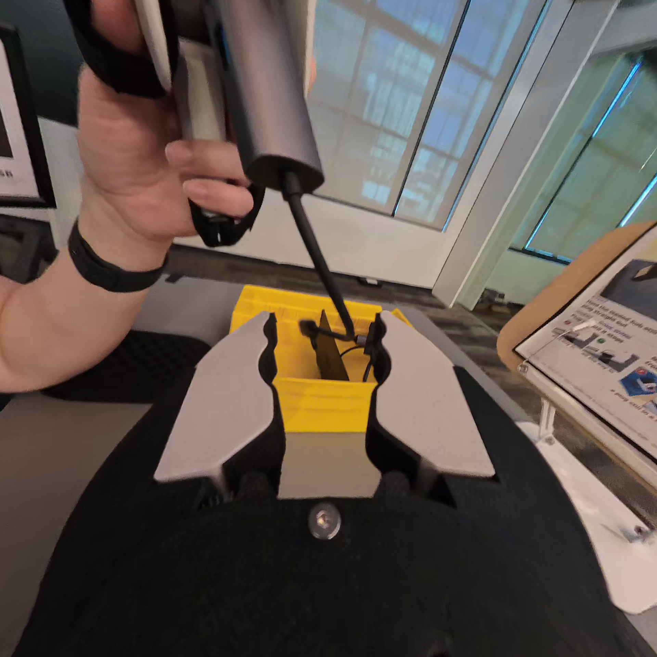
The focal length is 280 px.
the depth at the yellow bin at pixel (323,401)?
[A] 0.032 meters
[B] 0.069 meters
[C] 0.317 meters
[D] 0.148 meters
[C] 0.317 meters
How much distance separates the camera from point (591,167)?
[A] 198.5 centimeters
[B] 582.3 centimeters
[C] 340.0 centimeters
[C] 340.0 centimeters
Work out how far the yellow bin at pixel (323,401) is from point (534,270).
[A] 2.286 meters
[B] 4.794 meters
[B] 4.794 meters
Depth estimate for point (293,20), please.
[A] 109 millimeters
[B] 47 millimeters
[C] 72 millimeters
[A] 109 millimeters
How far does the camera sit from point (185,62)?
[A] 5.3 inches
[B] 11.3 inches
[A] 5.3 inches
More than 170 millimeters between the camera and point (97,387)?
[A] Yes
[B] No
[A] Yes
